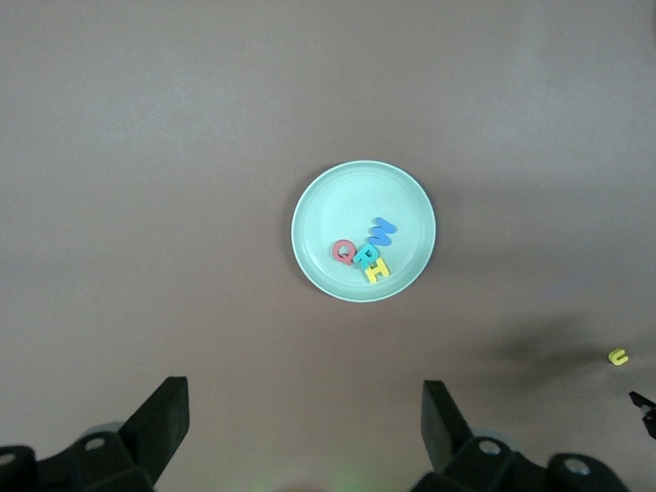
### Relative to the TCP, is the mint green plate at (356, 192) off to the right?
yes

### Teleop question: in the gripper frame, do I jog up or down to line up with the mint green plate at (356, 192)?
up

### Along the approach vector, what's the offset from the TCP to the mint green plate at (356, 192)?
0.403 m

